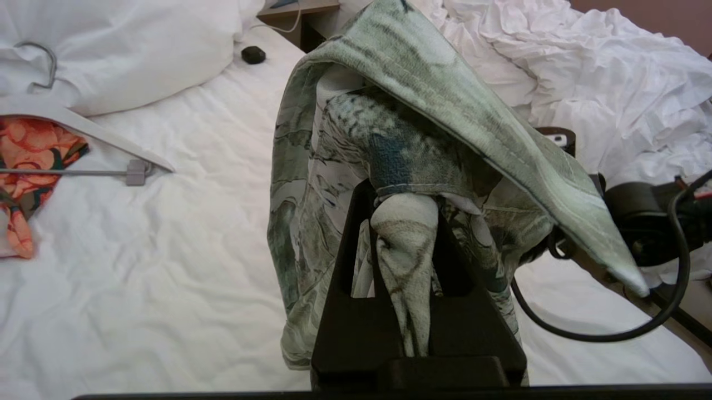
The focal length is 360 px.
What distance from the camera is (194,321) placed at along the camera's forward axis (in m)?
0.49

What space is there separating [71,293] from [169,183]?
219mm

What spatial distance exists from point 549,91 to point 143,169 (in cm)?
106.8

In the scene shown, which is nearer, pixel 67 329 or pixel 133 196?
pixel 67 329

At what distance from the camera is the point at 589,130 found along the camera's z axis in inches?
38.53

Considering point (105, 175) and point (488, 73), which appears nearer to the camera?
point (105, 175)

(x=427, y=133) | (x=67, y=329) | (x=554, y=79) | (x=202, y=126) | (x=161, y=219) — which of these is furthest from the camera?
(x=554, y=79)

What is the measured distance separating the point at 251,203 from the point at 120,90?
0.35 m

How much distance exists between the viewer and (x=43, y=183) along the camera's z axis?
57.4 centimetres

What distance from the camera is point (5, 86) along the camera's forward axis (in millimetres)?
608

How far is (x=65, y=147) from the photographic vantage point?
62.6 cm

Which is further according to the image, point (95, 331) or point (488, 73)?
point (488, 73)

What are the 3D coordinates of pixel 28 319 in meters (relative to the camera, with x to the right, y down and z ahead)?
(-0.426, 0.146, 0.462)

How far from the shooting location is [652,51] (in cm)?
128.3

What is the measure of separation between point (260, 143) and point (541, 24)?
113.1 cm

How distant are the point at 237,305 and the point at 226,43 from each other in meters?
0.61

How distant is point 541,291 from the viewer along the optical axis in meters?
0.61

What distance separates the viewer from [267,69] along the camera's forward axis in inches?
35.41

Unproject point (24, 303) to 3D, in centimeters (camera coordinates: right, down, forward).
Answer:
(-44.0, 12.8, 47.2)

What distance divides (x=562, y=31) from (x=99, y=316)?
153.3cm

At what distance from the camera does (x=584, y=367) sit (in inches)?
20.89

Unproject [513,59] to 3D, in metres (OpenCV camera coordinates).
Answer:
(0.496, -0.472, 1.158)

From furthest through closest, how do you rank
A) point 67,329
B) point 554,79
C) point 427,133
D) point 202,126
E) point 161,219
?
point 554,79, point 202,126, point 161,219, point 67,329, point 427,133
